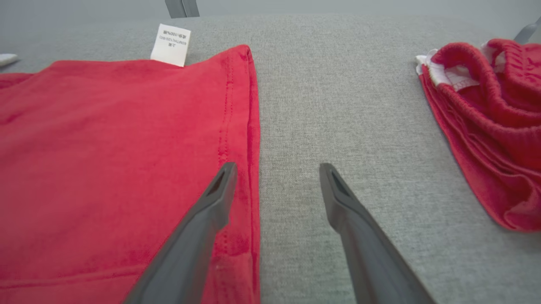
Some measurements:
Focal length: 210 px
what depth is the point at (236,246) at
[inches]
It's about 4 inches away.
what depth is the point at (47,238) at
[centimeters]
The depth is 10 centimeters.
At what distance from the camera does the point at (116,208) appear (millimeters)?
Looks like 107 millimeters.
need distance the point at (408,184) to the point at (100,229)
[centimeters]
Straight line: 17 centimeters.
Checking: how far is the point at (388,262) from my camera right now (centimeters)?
Its depth is about 6 centimeters.
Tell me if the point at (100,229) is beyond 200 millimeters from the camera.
No
